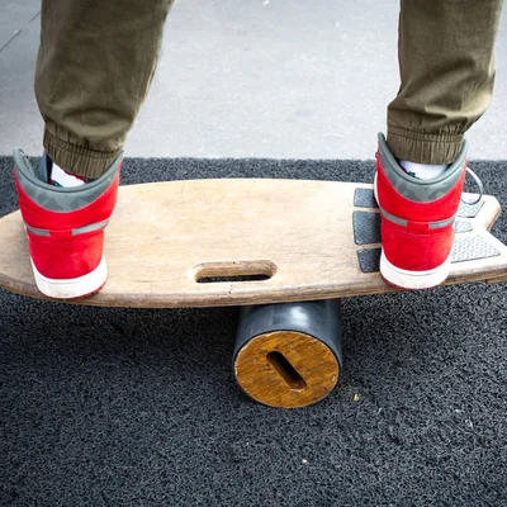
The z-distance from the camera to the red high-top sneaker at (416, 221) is one hundred sixteen centimetres.
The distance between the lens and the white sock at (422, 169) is one hundred sixteen centimetres.
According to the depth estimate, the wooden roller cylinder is one hundred nineteen centimetres from the camera.
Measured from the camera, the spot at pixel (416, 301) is one hundred thirty-nine centimetres away.
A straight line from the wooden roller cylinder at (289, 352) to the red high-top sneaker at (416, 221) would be twenty-one centimetres long.
